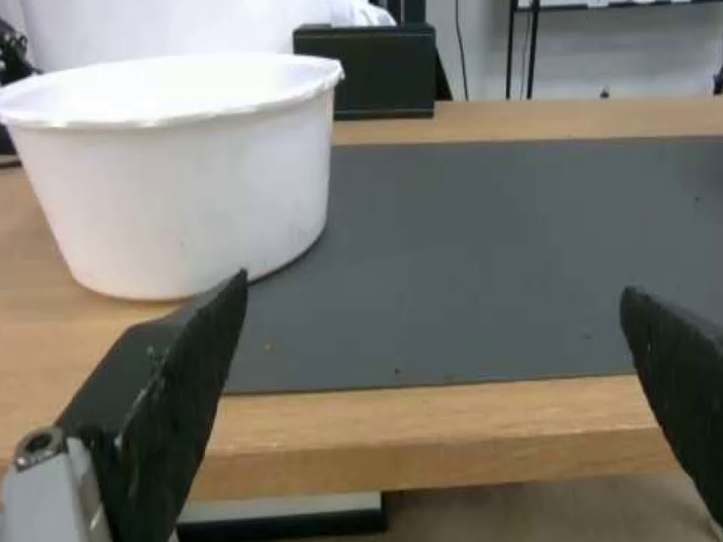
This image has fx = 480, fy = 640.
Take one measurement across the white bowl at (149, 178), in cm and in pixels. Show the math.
True size ≈ 18.1 cm
Edges: (34, 191), (329, 160)
Apparent size = √((329 − 34)² + (191 − 160)²) = 297 px
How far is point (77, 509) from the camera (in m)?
0.066
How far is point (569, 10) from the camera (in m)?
2.750
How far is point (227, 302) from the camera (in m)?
0.117
